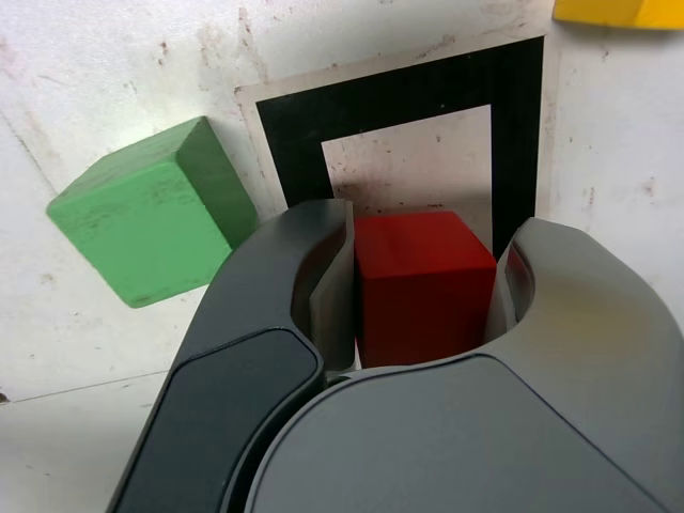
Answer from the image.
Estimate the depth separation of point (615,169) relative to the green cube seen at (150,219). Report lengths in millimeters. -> 47 mm
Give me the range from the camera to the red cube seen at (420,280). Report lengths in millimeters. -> 113 mm
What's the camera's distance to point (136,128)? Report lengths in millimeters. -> 140 mm
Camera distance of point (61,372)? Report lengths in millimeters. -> 197 mm
